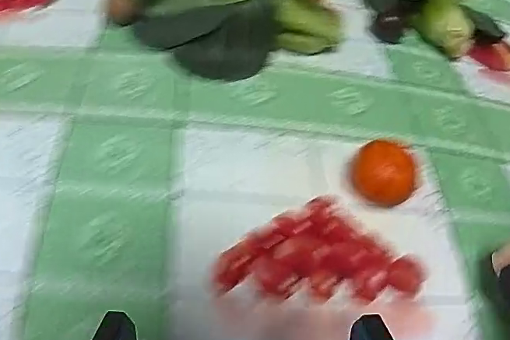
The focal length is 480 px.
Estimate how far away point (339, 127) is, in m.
0.257
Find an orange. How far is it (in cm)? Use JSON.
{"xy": [385, 169], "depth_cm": 21.1}
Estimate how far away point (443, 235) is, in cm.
22.3
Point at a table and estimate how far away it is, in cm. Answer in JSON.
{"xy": [122, 108], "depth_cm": 24.4}
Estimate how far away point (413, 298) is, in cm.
19.9
